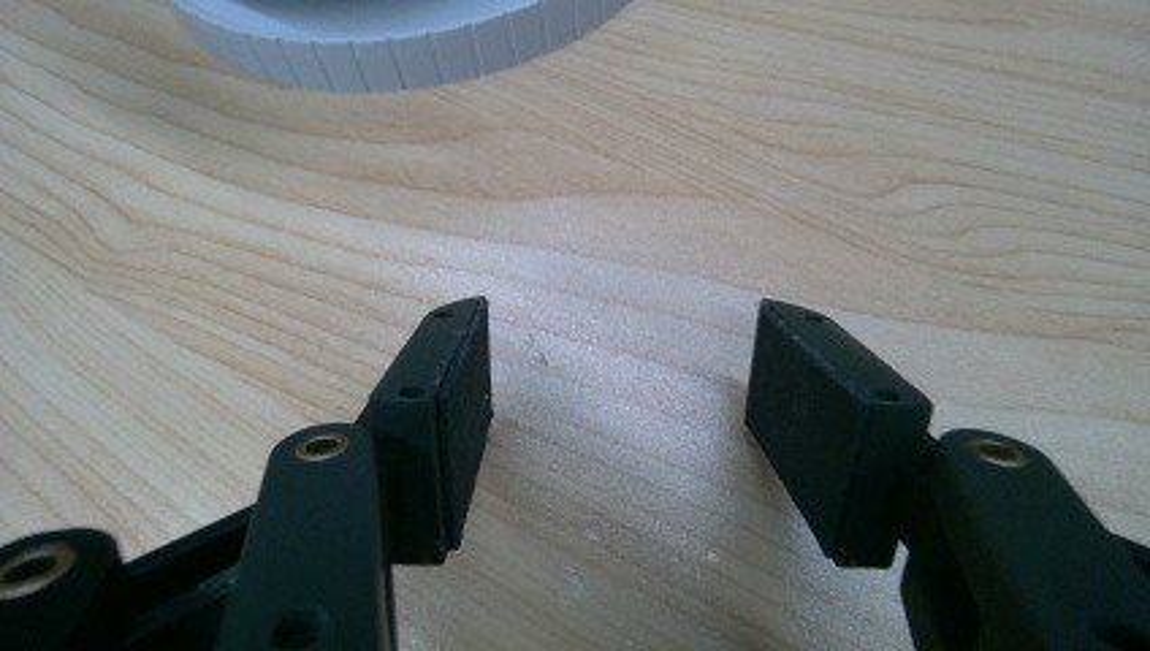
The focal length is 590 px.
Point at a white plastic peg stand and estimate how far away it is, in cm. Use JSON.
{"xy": [340, 47], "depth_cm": 15.0}
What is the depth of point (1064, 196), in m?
0.13
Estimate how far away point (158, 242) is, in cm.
13.8
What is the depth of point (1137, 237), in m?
0.12
